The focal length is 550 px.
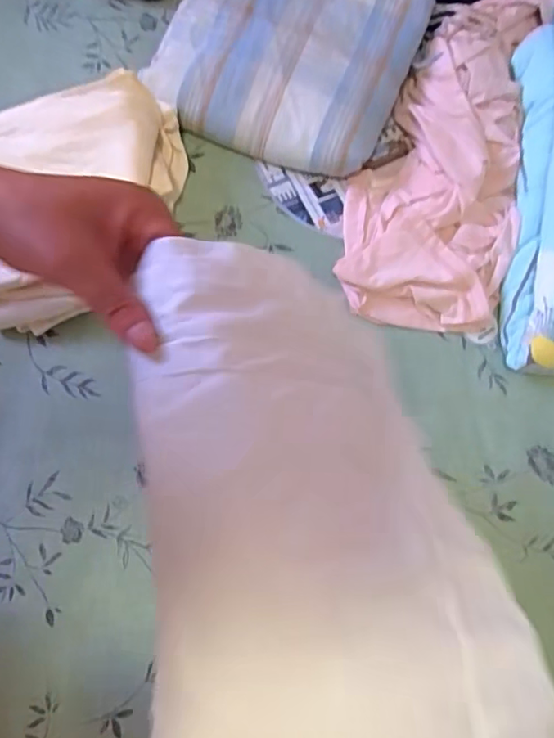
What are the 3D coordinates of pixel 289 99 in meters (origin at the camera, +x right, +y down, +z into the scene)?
(0.012, -0.286, 0.603)

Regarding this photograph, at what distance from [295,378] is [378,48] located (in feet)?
1.70

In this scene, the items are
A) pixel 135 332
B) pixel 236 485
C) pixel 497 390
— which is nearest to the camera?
pixel 236 485

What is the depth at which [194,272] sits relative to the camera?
0.806 ft

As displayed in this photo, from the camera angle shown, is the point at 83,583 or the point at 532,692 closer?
the point at 532,692

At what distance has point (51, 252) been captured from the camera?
0.803 ft

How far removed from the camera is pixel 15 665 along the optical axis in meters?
0.51

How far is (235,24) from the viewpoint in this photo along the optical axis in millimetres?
630

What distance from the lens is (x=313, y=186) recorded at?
0.64 meters

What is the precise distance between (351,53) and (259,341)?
1.629 feet

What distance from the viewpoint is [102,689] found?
50.9cm

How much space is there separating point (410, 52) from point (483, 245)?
23.2cm

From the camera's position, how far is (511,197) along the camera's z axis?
611 millimetres

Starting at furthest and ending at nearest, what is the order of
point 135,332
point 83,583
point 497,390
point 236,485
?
1. point 497,390
2. point 83,583
3. point 135,332
4. point 236,485

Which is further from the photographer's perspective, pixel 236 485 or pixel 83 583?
pixel 83 583

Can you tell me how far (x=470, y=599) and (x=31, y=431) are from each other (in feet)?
1.58

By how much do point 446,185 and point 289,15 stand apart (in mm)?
251

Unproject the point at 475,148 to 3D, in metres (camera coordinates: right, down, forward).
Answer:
(0.207, -0.230, 0.600)

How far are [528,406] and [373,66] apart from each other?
0.40 meters

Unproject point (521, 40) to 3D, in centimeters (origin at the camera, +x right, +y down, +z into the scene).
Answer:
(26.9, -36.1, 63.9)

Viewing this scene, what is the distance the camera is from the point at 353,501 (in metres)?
0.23

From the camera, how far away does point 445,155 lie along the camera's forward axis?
0.61 meters

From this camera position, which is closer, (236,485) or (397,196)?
(236,485)
